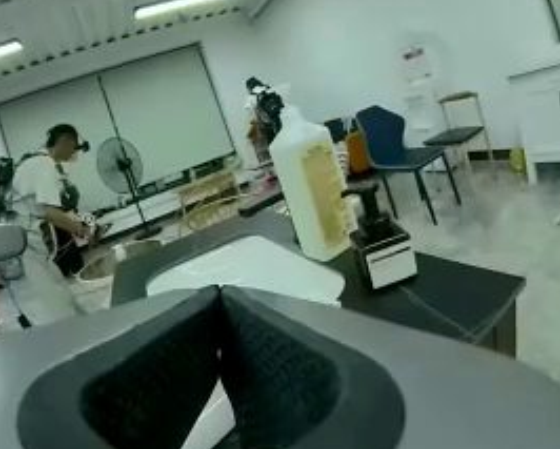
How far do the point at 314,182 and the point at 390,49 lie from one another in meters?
3.06

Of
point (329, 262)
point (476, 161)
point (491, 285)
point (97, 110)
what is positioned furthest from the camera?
point (97, 110)

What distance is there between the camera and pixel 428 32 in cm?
245.7

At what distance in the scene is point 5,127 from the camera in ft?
10.73

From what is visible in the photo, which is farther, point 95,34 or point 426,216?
point 95,34

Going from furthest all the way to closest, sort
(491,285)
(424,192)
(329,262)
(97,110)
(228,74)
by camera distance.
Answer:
(228,74), (97,110), (424,192), (329,262), (491,285)

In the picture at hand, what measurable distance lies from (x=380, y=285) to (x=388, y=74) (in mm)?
3212

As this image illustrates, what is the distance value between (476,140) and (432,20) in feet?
3.69

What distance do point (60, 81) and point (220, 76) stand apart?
235.2 cm

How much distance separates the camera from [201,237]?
3.096 ft

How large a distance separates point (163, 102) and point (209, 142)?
2.979 feet

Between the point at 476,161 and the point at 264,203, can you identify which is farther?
the point at 476,161

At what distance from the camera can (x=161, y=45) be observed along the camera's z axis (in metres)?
3.87

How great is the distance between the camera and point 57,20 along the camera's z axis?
8.061 ft

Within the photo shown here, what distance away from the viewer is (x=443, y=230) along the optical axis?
197.0 cm

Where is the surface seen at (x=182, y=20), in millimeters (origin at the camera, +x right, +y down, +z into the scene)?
(-1381, -2954, 3849)

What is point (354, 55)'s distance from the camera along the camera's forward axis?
10.710 ft

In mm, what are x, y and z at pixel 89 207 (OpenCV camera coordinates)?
(-2679, -131, 4059)

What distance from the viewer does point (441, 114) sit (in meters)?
2.61

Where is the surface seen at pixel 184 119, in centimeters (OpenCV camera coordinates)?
(-136.9, -148.7, 425.6)

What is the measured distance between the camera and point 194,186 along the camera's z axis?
410.4 centimetres

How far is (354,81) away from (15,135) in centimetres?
458.8

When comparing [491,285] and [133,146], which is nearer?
[491,285]
